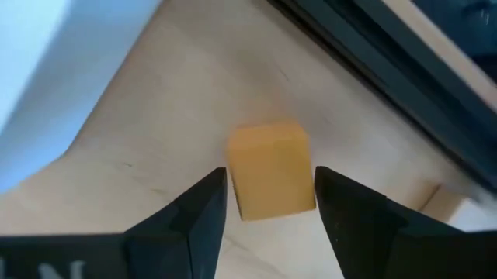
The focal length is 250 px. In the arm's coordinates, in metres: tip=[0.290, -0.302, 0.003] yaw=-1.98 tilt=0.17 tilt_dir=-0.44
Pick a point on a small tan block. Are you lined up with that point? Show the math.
Small tan block: at (271, 168)
Spot straight below the gripper: (272, 182)
Gap right in the image: about -0.002 m
Gap up in the image: about 0.009 m
Image right, in the arm's axes = (cos(yaw), sin(yaw)) = (cos(-1.98), sin(-1.98)) = (-0.398, -0.917)
Image up, in the arm's axes = (-sin(yaw), cos(yaw)) = (0.917, -0.398)
Move = gap right * image right + gap up * image up = -0.002 * (-0.398, -0.917) + 0.009 * (0.917, -0.398) = (0.009, -0.002) m
Target = tip + move = (0.290, -0.302) + (0.009, -0.002) = (0.299, -0.304) m
Distance to move = sqrt(0.009^2 + (-0.002)^2) = 0.009 m
Lined up (within 0.02 m)? 0.009 < 0.02, so yes
